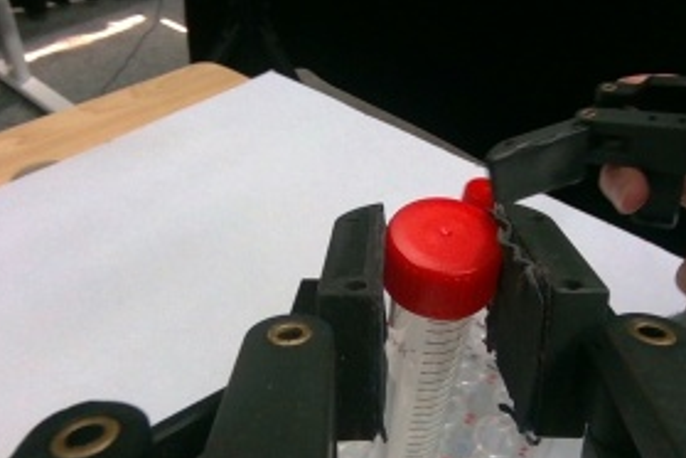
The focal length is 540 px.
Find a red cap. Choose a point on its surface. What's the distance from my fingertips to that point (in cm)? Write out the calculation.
Where the fingertips would meet: at (434, 268), depth ≈ 11.4 cm
Red cap: at (438, 259), depth ≈ 8.0 cm
Ahead = object depth - fingertip depth = 8.0 - 11.4 = -3.4 cm
Right of the fingertips ≈ -0.2 cm
Down from the fingertips ≈ -0.3 cm
Straight-line distance = sqrt(ahead^2 + right^2 + down^2) = sqrt((-3.4)^2 + (-0.2)^2 + (-0.3)^2) = 3.4 cm
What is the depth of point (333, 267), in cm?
7.6
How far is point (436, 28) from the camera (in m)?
1.052
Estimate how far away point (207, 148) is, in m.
0.452
